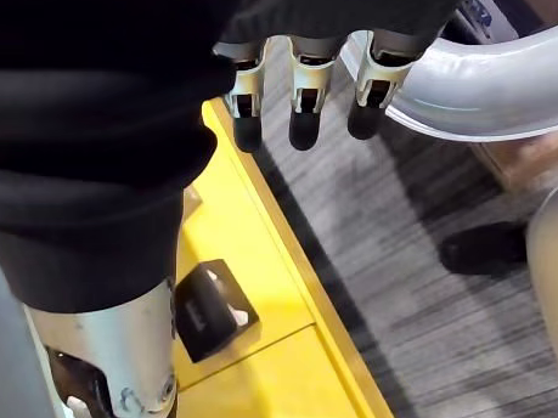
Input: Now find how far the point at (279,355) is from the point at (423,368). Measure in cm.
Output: 27.0
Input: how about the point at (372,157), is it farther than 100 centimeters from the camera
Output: No
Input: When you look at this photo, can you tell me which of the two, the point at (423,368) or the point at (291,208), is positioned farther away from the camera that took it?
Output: point at (291,208)
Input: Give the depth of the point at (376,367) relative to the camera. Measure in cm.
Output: 63.5
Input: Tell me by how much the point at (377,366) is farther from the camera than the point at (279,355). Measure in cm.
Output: 15.9
